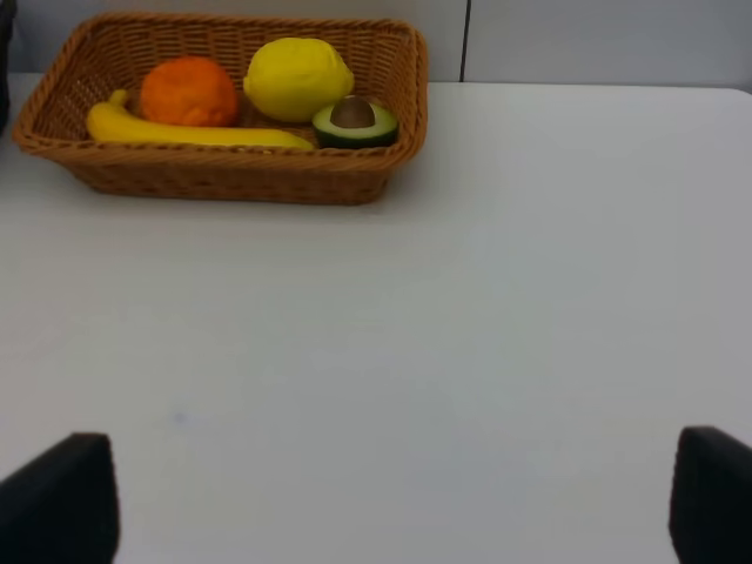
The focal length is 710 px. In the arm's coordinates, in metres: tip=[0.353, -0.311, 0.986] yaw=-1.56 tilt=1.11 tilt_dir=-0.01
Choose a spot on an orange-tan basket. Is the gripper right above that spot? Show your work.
Orange-tan basket: at (213, 181)
Spot straight below the gripper: below the image
Gap right in the image ~ -0.113 m
Gap up in the image ~ 0.349 m
Image right, in the arm's axes = (cos(yaw), sin(yaw)) = (cos(-1.56), sin(-1.56)) = (0.011, -1.000)
Image up, in the arm's axes = (-sin(yaw), cos(yaw)) = (1.000, 0.011)
Move = gap right * image right + gap up * image up = -0.113 * (0.011, -1.000) + 0.349 * (1.000, 0.011) = (0.348, 0.117) m
New position = tip + move = (0.353, -0.311) + (0.348, 0.117) = (0.701, -0.194) m
Distance to move = sqrt(0.348**2 + 0.117**2) = 0.367 m
Lined up (within 0.02 m)? 0.367 >= 0.02, so no
